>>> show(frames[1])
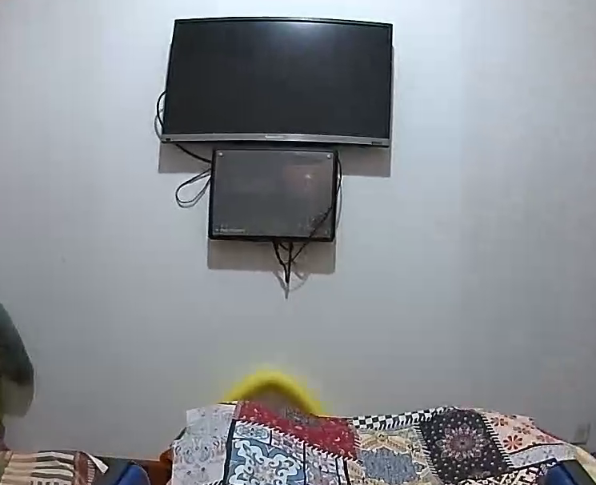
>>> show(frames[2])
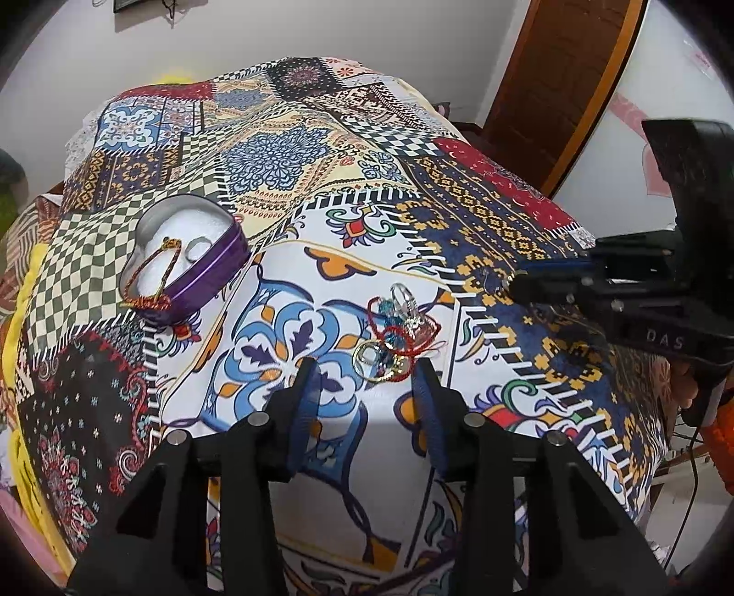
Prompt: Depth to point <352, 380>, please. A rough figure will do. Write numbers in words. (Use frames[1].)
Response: One hundred sixty-three centimetres.

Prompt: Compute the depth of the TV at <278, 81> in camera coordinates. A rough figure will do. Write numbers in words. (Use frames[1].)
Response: One hundred fifty-five centimetres.

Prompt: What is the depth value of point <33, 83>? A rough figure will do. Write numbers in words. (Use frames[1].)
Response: One hundred sixty-two centimetres.

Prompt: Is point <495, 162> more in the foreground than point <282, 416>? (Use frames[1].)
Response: Nope.

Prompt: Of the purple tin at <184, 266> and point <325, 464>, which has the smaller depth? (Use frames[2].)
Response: Point <325, 464>.

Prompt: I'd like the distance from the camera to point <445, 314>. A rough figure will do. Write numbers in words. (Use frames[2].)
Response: Fifteen centimetres.

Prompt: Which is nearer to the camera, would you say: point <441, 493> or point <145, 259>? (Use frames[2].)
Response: Point <441, 493>.

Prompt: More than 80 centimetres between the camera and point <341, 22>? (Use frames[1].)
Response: Yep.

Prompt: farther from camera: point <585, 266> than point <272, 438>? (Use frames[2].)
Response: Yep.

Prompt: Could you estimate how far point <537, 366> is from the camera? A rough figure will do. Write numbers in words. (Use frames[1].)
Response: One hundred sixty-three centimetres.

